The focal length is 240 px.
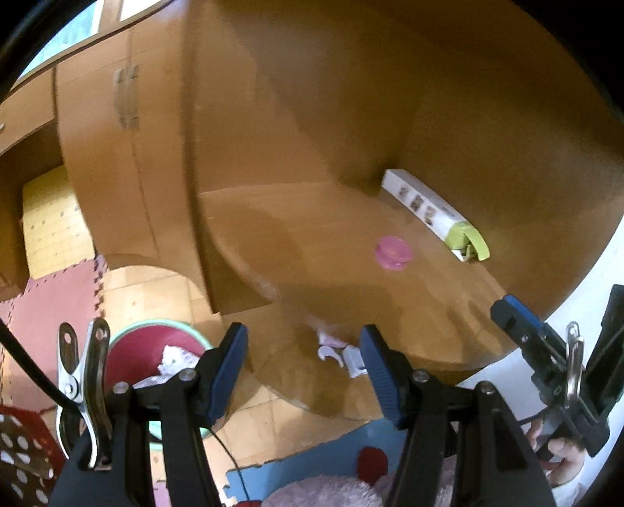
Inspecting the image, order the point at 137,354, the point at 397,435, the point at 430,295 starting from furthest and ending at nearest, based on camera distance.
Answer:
the point at 397,435
the point at 137,354
the point at 430,295

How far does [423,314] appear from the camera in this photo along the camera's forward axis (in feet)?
0.751

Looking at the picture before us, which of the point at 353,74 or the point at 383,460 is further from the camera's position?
the point at 383,460

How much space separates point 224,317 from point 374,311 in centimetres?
42.8

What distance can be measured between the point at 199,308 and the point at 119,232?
358mm

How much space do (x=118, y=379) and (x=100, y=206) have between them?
49.0cm

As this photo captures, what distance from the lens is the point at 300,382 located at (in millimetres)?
475

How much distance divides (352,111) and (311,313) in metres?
0.307

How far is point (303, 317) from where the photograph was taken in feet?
0.691

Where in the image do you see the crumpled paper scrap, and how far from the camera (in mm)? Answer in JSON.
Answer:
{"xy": [339, 353], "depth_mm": 528}

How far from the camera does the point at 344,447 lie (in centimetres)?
46.1

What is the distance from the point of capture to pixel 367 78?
27.0cm

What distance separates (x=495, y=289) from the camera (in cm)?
28.1

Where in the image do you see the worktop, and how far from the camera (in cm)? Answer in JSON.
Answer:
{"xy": [429, 296], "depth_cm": 24.8}

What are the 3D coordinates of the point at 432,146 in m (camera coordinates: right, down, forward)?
(0.238, -0.219, 0.351)

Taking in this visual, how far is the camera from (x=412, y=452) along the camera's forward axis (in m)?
0.042

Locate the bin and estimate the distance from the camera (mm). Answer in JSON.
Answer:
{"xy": [129, 351], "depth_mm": 364}

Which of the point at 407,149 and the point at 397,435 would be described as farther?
the point at 397,435

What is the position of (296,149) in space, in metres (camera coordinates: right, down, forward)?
(-0.009, -0.172, 0.326)

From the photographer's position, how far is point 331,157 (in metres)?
0.361
